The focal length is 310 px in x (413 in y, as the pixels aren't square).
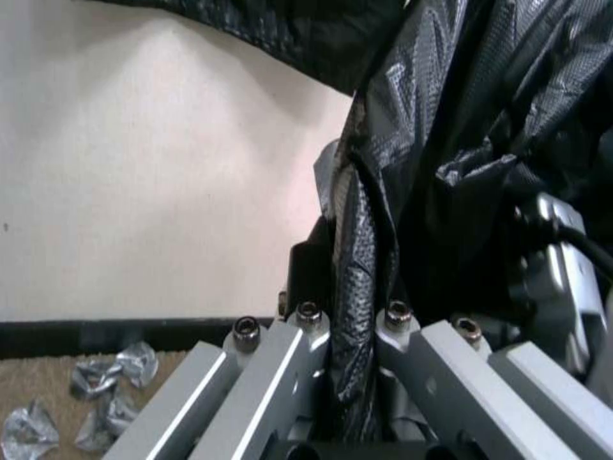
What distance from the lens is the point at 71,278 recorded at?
40.0 centimetres

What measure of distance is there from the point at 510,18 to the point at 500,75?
0.055 feet

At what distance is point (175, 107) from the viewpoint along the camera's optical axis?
1.132ft

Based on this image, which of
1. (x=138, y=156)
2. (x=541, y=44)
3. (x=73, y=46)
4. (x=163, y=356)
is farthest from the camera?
(x=163, y=356)

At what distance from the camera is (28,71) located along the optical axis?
0.288 metres

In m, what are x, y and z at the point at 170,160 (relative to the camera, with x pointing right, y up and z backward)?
(-0.162, 0.064, -0.371)

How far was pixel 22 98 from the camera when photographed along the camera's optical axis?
296 millimetres

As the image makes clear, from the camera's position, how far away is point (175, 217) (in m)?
0.408

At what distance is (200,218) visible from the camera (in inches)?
16.46

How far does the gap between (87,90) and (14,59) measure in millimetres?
56

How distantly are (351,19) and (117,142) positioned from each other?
26.9cm

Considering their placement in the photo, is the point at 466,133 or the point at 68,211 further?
the point at 68,211

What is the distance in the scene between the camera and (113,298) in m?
0.435

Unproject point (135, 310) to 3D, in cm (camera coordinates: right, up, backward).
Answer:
(-25.3, -8.8, -45.8)

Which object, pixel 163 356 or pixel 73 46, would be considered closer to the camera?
pixel 73 46

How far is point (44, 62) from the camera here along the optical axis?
0.949 feet

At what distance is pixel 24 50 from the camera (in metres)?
0.280

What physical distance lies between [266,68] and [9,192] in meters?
0.295

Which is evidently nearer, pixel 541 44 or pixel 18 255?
pixel 541 44

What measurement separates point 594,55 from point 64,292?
1.747ft

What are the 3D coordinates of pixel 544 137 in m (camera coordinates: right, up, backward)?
(0.106, 0.031, -0.136)

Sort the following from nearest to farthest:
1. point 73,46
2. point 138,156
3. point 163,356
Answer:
point 73,46, point 138,156, point 163,356

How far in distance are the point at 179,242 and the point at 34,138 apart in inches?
6.88
